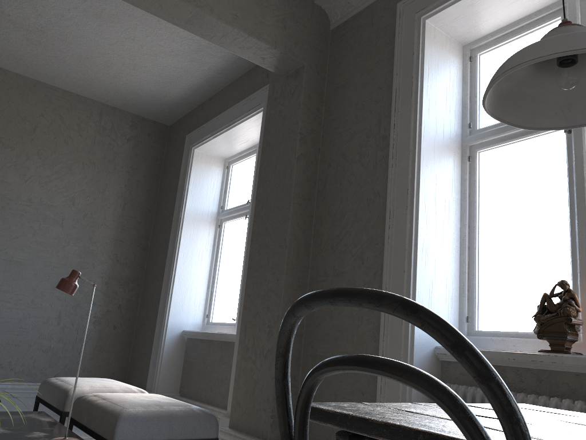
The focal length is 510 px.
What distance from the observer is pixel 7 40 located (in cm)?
461

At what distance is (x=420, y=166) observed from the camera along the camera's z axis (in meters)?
2.77

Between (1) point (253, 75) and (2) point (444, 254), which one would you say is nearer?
(2) point (444, 254)

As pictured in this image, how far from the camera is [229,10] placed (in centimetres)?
323

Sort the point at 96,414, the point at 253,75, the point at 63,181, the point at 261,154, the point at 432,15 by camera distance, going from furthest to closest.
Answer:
the point at 63,181 → the point at 253,75 → the point at 261,154 → the point at 432,15 → the point at 96,414

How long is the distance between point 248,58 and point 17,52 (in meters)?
2.68

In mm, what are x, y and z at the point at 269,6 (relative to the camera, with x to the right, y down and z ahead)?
(-306, -1450, 3447)

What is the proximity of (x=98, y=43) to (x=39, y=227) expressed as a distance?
6.39 feet

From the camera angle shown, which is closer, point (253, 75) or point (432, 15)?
point (432, 15)

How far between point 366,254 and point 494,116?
172cm

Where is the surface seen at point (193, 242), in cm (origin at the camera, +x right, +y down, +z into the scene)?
(-124, 23, 521)

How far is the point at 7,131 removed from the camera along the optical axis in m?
5.06

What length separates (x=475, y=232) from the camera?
9.42 ft

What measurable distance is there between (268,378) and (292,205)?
110 centimetres

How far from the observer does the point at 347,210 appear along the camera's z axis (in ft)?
10.4

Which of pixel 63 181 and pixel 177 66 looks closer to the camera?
pixel 177 66

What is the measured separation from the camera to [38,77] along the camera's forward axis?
5.23 metres

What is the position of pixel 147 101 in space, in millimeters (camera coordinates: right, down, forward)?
(-1842, -1299, 5573)

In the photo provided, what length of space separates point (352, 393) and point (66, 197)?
3.96 metres

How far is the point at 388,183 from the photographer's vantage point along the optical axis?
2.89m

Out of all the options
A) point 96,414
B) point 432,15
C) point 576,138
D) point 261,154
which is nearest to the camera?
point 576,138

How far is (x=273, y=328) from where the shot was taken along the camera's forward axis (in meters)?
3.17

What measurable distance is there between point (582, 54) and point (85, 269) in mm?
5203
